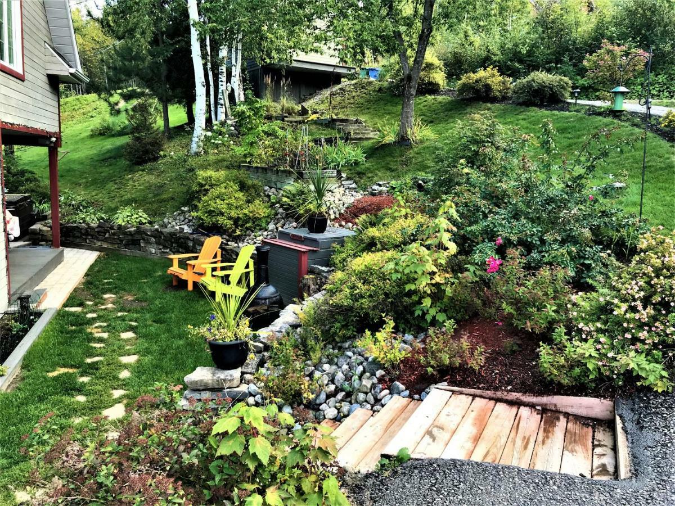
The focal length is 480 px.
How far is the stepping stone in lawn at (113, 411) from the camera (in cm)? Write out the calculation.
Opposite edges: (102, 415), (124, 404)
Actual size ≈ 19.5 cm
Size in pixels = √((124 - 102)² + (415 - 404)²) = 25 px
Depth = focal length × actual size / size in pixels = 480 × 19.5 / 25 = 374.4 cm
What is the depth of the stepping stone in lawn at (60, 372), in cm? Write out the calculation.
Opposite edges: (46, 374), (77, 368)
Actual size ≈ 29.2 cm
Size in pixels = √((77 - 46)² + (374 - 368)²) = 32 px
Depth = focal length × actual size / size in pixels = 480 × 29.2 / 32 = 438.0 cm
